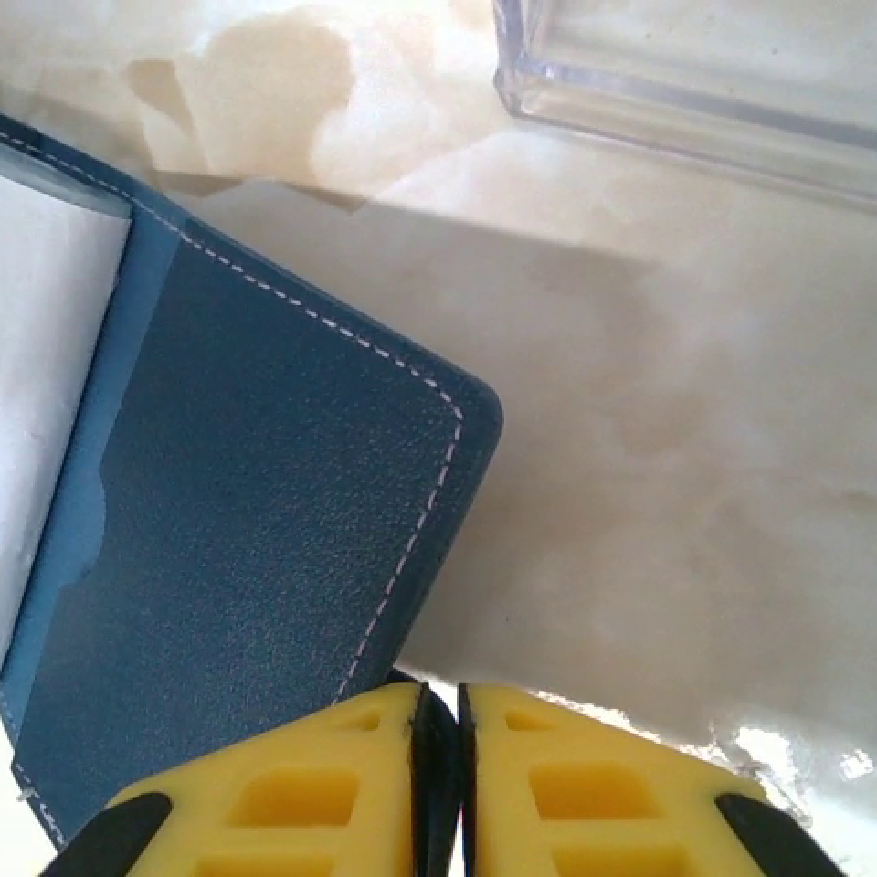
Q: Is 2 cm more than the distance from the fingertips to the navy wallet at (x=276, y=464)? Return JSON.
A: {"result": false}
